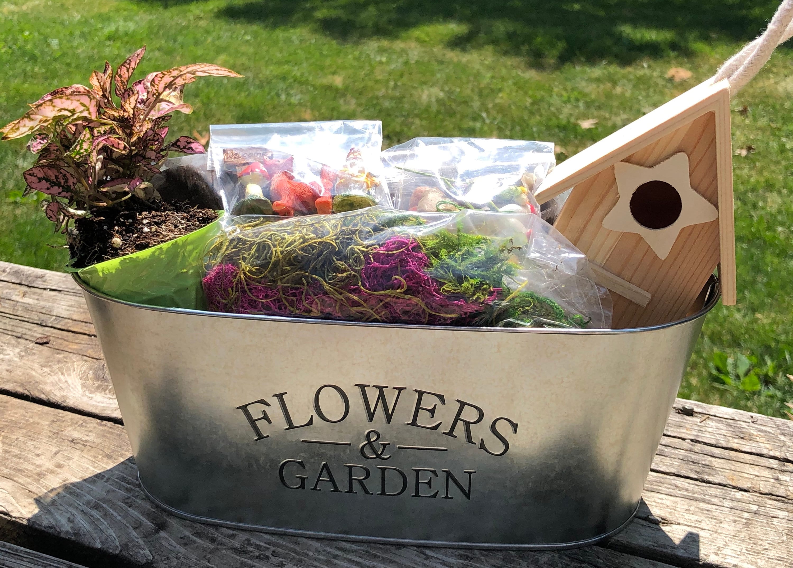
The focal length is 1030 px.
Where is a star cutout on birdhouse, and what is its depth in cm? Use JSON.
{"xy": [657, 203], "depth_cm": 59.5}
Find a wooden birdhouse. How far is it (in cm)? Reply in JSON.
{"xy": [654, 207], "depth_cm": 59.5}
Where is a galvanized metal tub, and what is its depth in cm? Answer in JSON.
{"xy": [411, 448], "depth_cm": 55.1}
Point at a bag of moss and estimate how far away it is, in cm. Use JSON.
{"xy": [406, 270], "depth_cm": 52.7}
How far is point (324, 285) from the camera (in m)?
0.525
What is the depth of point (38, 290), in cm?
74.5
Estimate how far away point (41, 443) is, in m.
0.624
